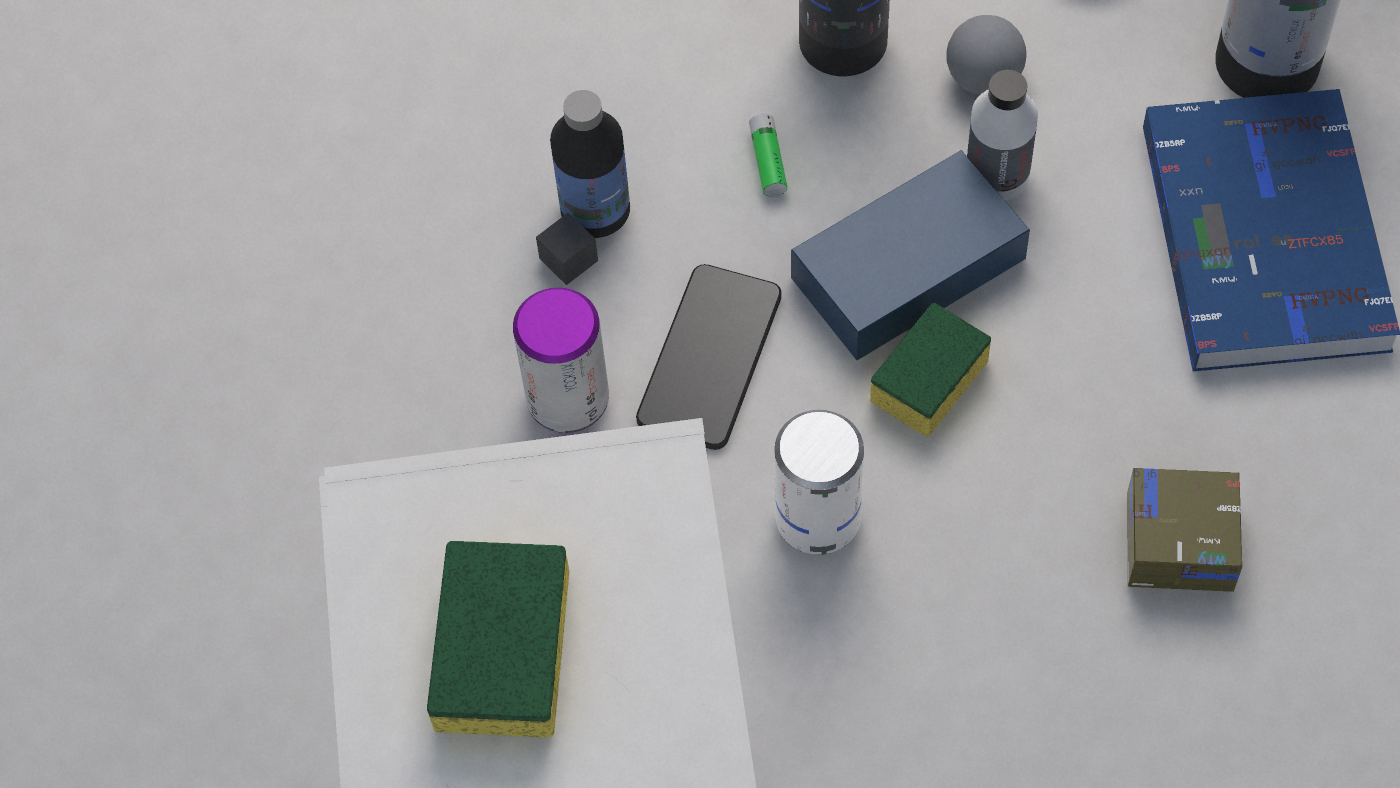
Q: Which has the lower depth value, the bottle at [1004, 133] or the sponge at [499, 639]?
A: the sponge
Q: Is the book at [1269, 230] less than 300 cm out from the lens? Write 1 for yes and 0 for no.
A: 1
Q: In the actual world, the can at [561, 359] is how far from the bottle at [1004, 133]?
A: 41 cm
Q: I'd like the distance from the camera to the can at [561, 359].
A: 198 cm
Q: how far away is the spot at pixel [863, 302] from the camera in this shot
A: 208 cm
Q: distance camera the spot at pixel [666, 207]
A: 219 cm
Q: Please report the distance between the lens and the spot at pixel [1297, 299].
A: 209 cm
Q: Say the depth of the spot at pixel [1007, 549].
A: 203 cm
